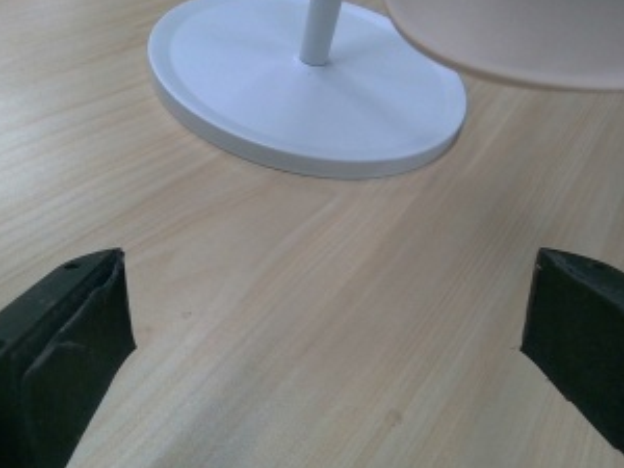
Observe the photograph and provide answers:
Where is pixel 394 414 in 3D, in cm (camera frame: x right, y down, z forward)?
(2.9, 6.6, 16.5)

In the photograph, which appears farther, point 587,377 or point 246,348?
point 246,348

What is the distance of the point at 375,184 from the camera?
0.813 ft

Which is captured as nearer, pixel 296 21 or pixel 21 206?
pixel 21 206

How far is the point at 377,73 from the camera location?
12.10 inches

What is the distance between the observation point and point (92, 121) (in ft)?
0.77

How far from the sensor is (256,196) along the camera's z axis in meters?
0.22

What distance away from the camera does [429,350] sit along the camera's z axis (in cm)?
18.6

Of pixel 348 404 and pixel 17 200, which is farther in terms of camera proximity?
pixel 17 200

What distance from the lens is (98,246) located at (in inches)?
7.26

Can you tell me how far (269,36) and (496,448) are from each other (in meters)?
0.27

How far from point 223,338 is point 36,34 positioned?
9.56 inches

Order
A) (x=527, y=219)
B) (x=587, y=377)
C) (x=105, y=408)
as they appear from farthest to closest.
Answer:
(x=527, y=219)
(x=105, y=408)
(x=587, y=377)

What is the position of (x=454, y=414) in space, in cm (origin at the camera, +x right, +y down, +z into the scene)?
(5.2, 6.7, 17.0)

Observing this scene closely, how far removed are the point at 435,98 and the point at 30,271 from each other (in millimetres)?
254

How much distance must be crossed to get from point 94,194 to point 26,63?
119mm

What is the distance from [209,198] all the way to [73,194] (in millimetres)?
61

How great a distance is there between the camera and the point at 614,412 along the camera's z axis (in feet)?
0.25

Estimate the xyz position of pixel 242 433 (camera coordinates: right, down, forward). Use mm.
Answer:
(-24, 67, 149)

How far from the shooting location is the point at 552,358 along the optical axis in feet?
0.30

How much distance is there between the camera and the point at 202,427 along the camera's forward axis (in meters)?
0.15

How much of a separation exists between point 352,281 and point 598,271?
12.1cm

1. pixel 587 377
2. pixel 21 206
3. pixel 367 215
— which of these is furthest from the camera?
pixel 367 215
